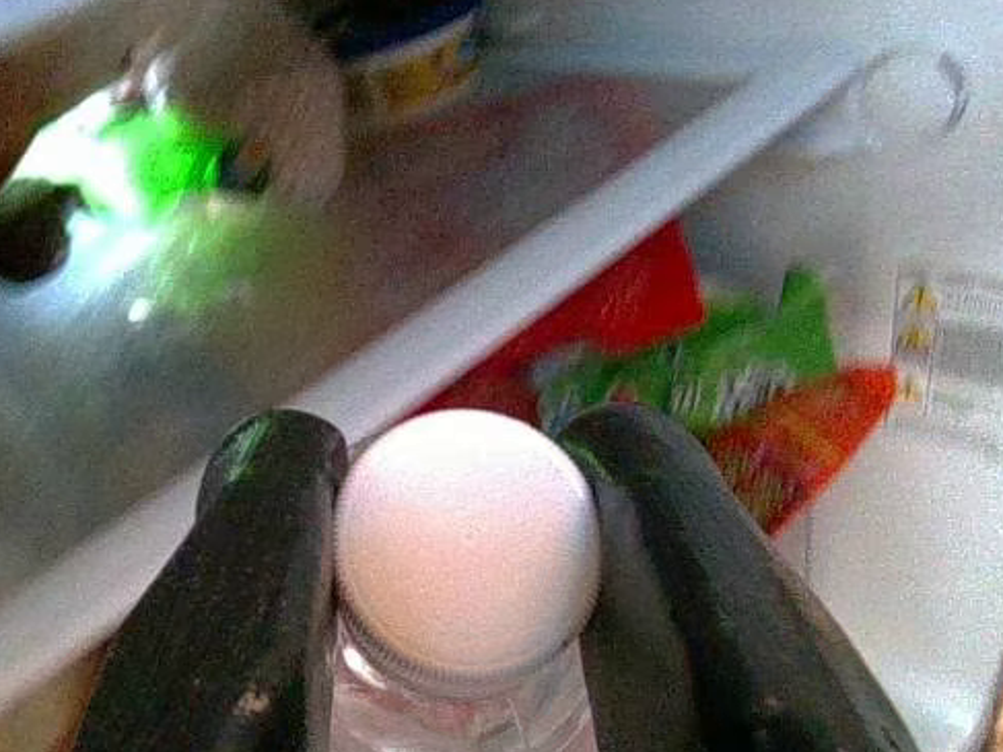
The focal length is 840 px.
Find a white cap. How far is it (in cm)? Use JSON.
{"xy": [466, 516], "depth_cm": 8.4}
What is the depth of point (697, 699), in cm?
6.1
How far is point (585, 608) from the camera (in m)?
0.08
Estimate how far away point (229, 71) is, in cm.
37.4
